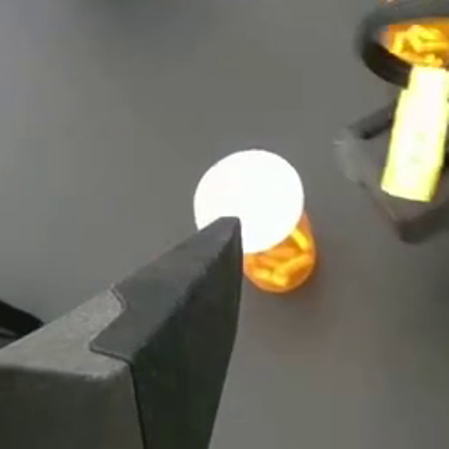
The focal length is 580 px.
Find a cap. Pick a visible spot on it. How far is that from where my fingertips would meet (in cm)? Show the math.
Where the fingertips would meet: pixel (362, 251), depth ≈ 11.0 cm
Cap: pixel (251, 189), depth ≈ 24.2 cm
Forward = object depth - fingertip depth = 24.2 - 11.0 = 13.2 cm
Right of the fingertips ≈ -3.4 cm
Down from the fingertips ≈ -0.3 cm
Straight-line distance = √(forward² + right² + down²) = √(13.2² + (-3.4)² + (-0.3)²) = 13.6 cm
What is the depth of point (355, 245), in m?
0.293
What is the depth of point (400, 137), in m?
0.172
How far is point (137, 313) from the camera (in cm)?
6.9
